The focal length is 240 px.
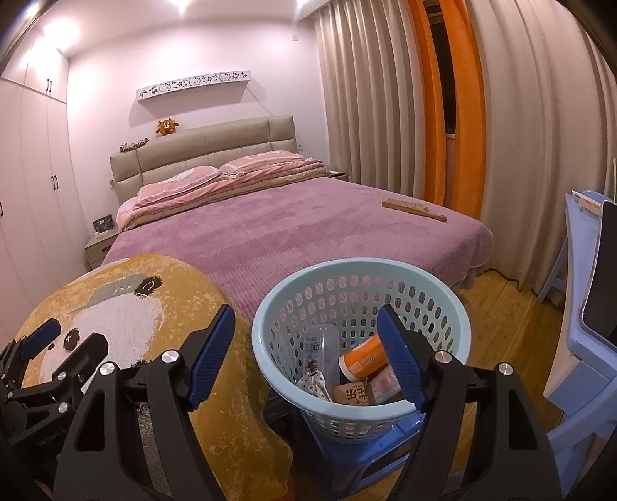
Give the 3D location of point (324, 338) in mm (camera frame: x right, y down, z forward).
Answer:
(24, 136, 348)

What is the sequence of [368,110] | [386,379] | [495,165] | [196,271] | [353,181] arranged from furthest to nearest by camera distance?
1. [353,181]
2. [368,110]
3. [495,165]
4. [196,271]
5. [386,379]

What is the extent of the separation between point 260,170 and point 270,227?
89.5 centimetres

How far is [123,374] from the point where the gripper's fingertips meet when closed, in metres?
0.100

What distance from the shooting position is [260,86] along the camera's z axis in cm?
208.9

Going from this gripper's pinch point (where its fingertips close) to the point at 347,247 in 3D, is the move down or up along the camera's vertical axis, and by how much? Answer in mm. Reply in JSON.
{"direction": "up", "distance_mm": 47}

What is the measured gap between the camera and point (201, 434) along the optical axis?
0.436ft

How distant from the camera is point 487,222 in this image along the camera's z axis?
130.0cm

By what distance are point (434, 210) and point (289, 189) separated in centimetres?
98.9

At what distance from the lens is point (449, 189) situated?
156.7 cm

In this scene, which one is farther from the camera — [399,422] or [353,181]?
[353,181]

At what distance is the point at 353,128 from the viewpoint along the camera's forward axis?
2.150 m

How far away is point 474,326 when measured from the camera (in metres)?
0.978

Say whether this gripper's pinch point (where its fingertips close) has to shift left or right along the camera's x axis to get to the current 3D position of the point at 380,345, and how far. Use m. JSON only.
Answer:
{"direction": "right", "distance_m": 0.097}

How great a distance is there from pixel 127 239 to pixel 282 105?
2097 mm

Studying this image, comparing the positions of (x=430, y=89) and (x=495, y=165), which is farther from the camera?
(x=430, y=89)

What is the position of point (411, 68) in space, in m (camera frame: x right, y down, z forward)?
(0.796, -1.407, 1.305)

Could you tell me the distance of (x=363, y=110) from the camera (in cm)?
193.7

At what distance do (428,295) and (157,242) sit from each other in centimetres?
115.7

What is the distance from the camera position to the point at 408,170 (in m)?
1.764

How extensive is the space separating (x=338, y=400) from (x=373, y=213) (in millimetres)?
883

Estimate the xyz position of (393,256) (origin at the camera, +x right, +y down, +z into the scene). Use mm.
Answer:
(264, 17, 708)

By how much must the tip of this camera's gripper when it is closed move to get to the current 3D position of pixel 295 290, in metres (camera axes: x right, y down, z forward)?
(-0.021, 0.023, 0.222)

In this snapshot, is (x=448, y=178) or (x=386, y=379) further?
(x=448, y=178)

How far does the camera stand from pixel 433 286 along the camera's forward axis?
305mm

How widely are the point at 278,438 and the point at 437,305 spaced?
27.7cm

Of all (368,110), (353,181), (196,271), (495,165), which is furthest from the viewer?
(353,181)
